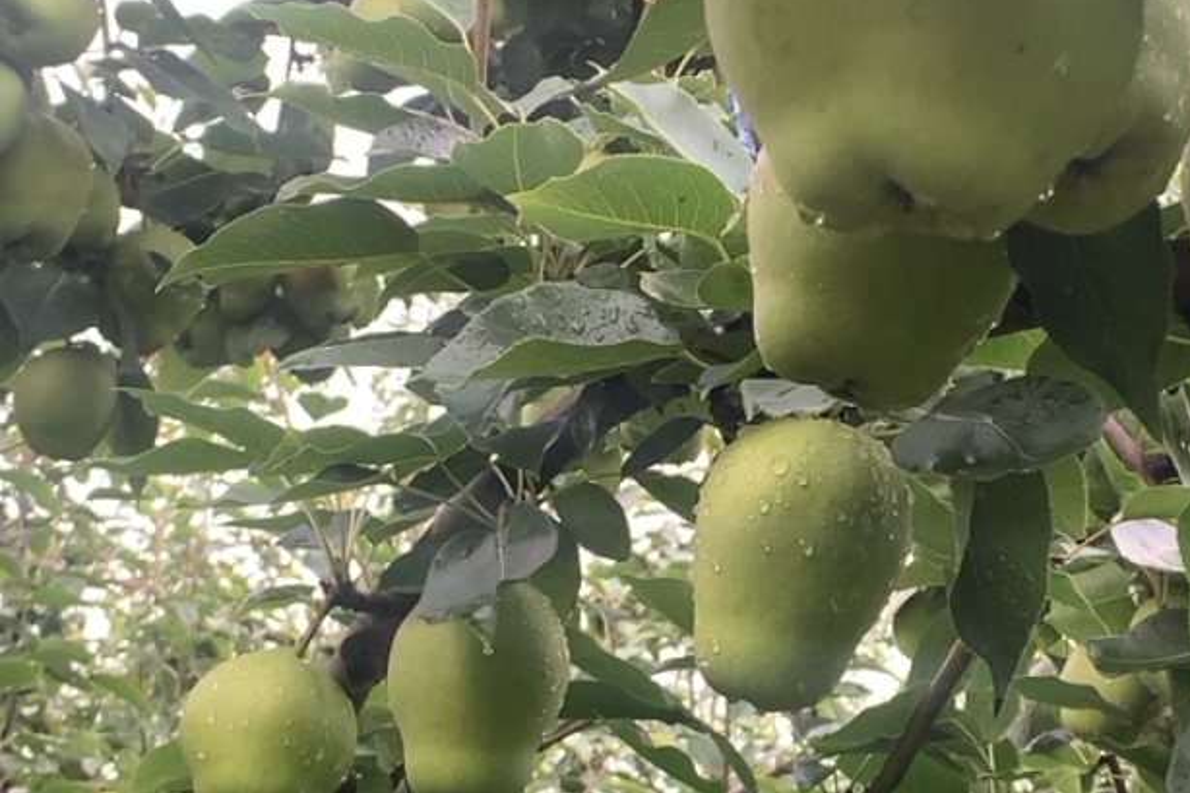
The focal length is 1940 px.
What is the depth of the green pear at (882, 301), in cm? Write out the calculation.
Edge pixels: (747, 195), (1013, 289)
True span ≈ 8.9 cm
Span in pixels = √((1013 − 747)² + (289 − 195)²) = 282 px
Depth = focal length × true span / span in pixels = 1940 × 8.9 / 282 = 61.2 cm
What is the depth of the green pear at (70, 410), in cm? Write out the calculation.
Edge pixels: (67, 343), (67, 463)
True span ≈ 10.6 cm
Span in pixels = 463 − 343 = 120 px
Depth = focal length × true span / span in pixels = 1940 × 10.6 / 120 = 171.4 cm
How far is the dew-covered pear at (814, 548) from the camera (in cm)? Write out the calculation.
Edge pixels: (793, 418), (793, 714)
True span ≈ 12.0 cm
Span in pixels = 714 − 418 = 296 px
Depth = focal length × true span / span in pixels = 1940 × 12.0 / 296 = 78.6 cm
